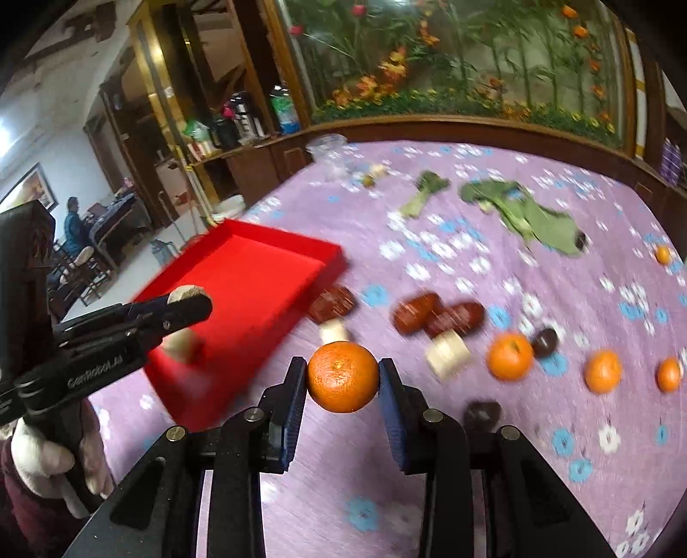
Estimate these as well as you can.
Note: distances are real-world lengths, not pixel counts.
A straight line from pixel column 506, row 432 to pixel column 133, row 191 would be 4.303 meters long.
The range from the camera to pixel column 533, row 336 is 0.181 meters.
From the lens, the purple flowered tablecloth at column 547, row 411 is about 0.136 meters away.
